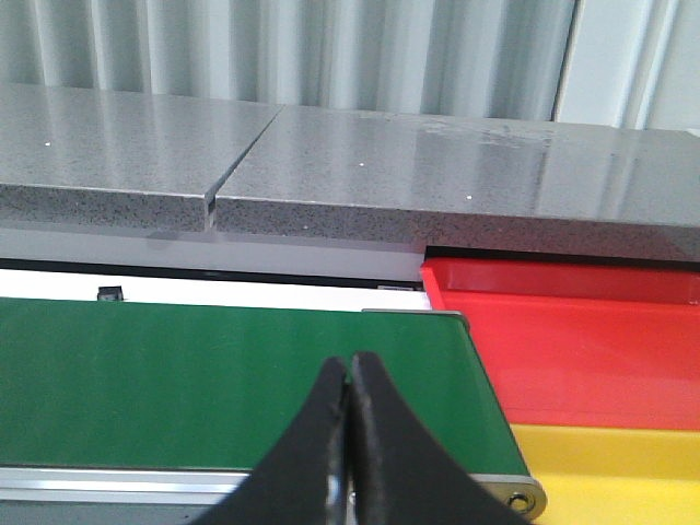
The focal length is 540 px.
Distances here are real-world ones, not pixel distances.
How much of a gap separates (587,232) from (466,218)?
0.12 meters

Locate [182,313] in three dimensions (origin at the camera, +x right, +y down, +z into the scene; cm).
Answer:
(-11.4, 4.4, 37.5)

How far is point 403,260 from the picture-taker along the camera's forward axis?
0.57 m

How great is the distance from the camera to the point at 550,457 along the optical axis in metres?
0.35

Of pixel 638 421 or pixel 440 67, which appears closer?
pixel 638 421

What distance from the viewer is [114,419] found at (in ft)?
0.91

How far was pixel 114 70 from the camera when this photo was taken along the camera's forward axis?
1.04 metres

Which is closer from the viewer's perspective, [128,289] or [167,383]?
[167,383]

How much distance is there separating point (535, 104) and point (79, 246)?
2.858 feet

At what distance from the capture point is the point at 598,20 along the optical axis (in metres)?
0.99

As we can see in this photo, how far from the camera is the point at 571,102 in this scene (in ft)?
3.44

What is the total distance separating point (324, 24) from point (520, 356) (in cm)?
80.0

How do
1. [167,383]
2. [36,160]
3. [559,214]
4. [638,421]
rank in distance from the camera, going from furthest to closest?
[36,160], [559,214], [638,421], [167,383]

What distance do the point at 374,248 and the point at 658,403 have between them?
280 mm

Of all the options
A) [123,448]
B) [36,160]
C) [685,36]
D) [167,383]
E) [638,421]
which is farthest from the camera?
[685,36]

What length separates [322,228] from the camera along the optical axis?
1.763ft

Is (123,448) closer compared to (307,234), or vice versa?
(123,448)

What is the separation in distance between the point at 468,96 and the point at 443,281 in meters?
0.62

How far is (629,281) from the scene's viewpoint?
0.56 m

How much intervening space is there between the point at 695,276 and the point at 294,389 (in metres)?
0.47

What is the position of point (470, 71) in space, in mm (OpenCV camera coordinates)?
(241, -346, 1052)

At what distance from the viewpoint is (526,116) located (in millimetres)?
1083

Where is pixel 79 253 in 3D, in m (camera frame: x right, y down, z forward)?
(-0.277, 0.004, 0.562)
